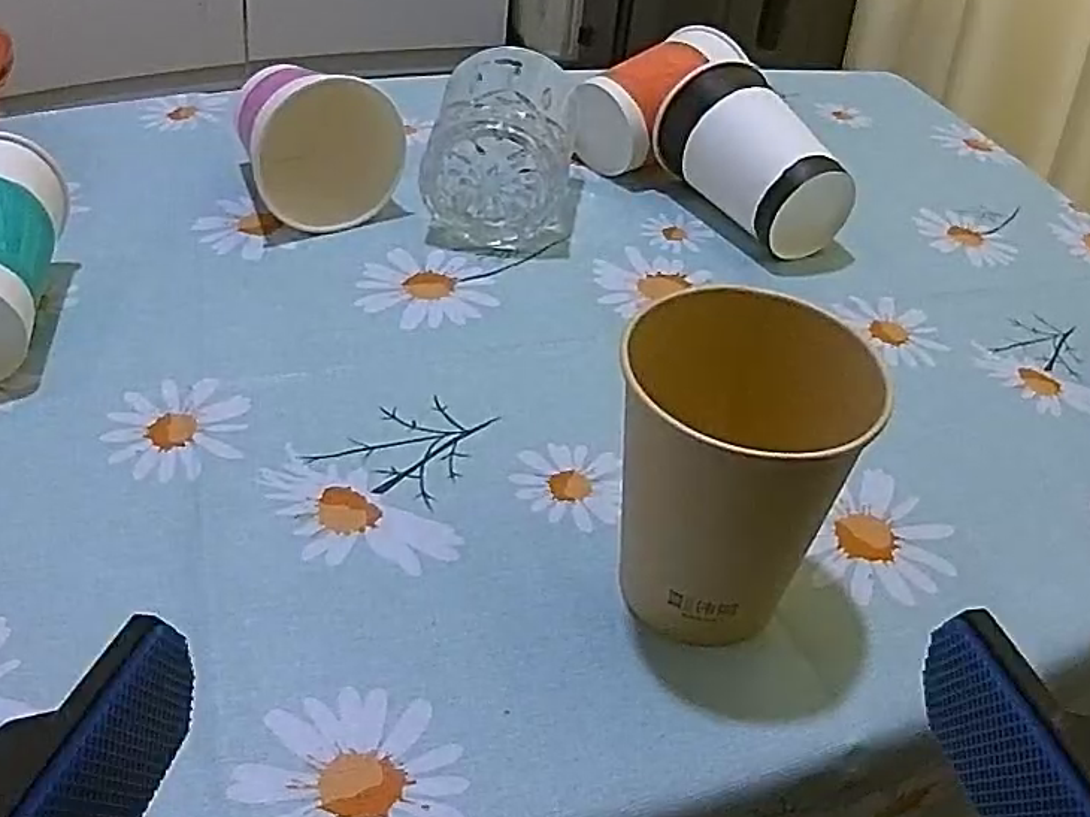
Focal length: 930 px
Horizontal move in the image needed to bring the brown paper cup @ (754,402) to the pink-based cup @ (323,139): left.
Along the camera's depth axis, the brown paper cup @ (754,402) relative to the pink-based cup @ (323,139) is closer.
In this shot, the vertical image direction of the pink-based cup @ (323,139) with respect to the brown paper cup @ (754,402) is up.
